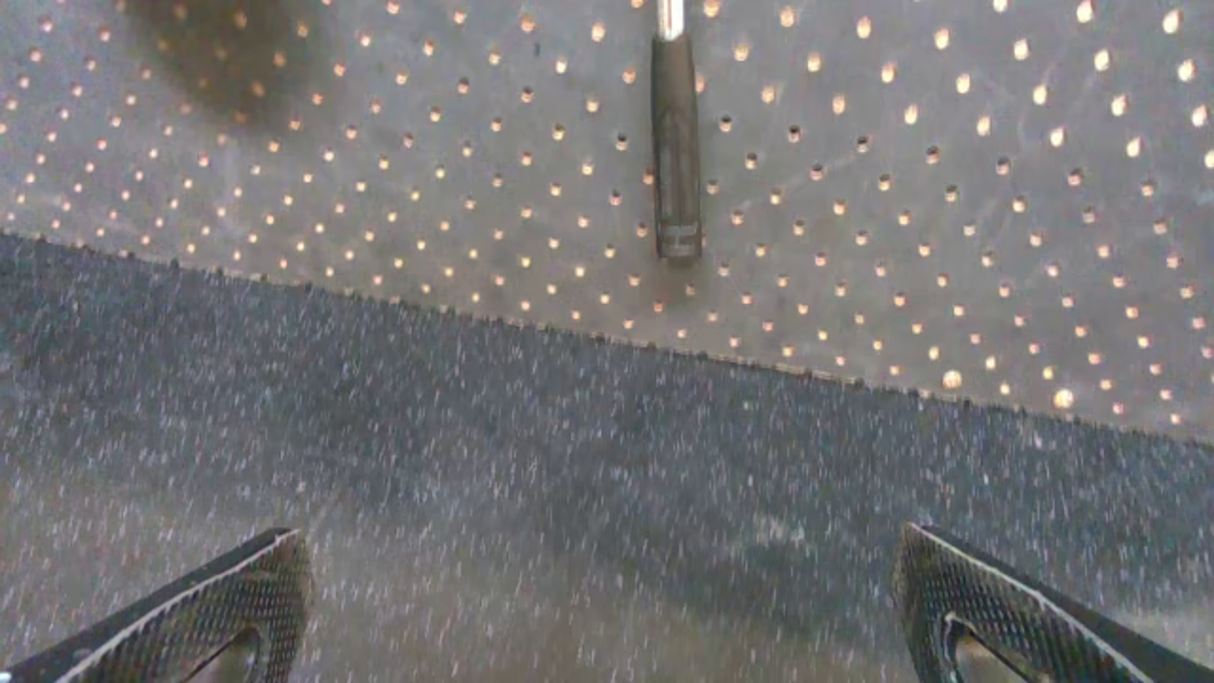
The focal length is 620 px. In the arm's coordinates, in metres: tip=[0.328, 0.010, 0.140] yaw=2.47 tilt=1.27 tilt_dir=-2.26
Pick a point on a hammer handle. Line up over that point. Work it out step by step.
Hammer handle: at (672, 131)
Where the gripper would land: below the image
Offset right in the image ≈ 0.023 m
Offset up in the image ≈ 0.173 m
Image right, in the arm's axes = (cos(yaw), sin(yaw)) = (cos(2.47), sin(2.47)) = (-0.783, 0.622)
Image up, in the arm's axes = (-sin(yaw), cos(yaw)) = (-0.622, -0.783)
Move = offset right × image right + offset up × image up = 0.023 × (-0.783, 0.622) + 0.173 × (-0.622, -0.783) = (-0.126, -0.121) m
New position = tip + move = (0.328, 0.010) + (-0.126, -0.121) = (0.202, -0.111) m
Distance to move = √((-0.126)² + (-0.121)²) = 0.175 m
Lined up before the move (within 0.02 m)? 0.175 ≥ 0.02, so no
